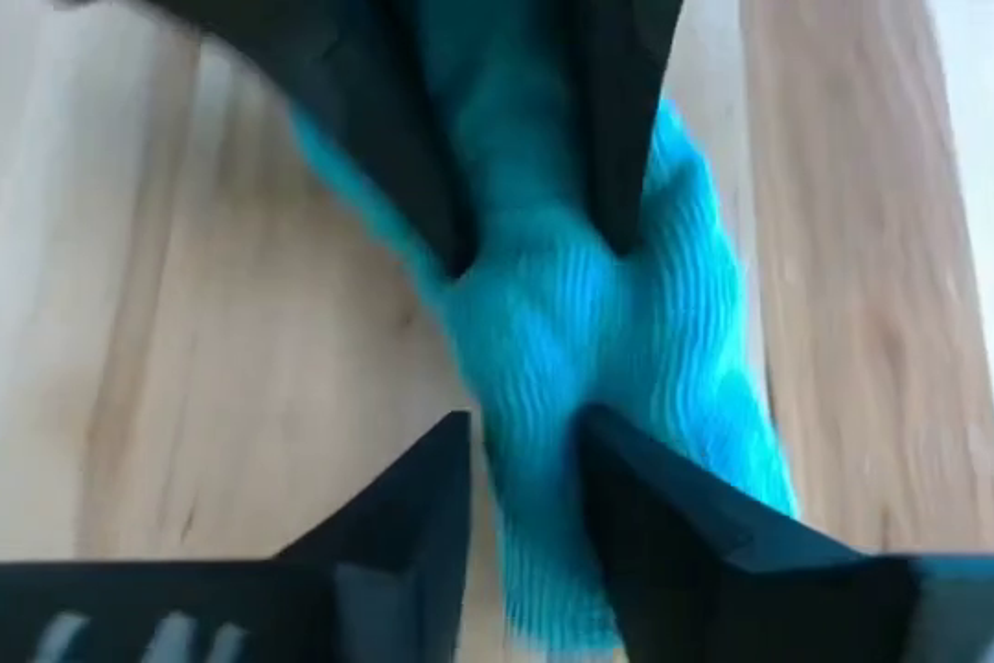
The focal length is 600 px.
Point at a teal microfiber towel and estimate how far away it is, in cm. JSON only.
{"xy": [582, 325], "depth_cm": 10.0}
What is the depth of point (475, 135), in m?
0.107
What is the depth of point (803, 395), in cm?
11.1
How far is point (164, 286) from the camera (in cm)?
12.4
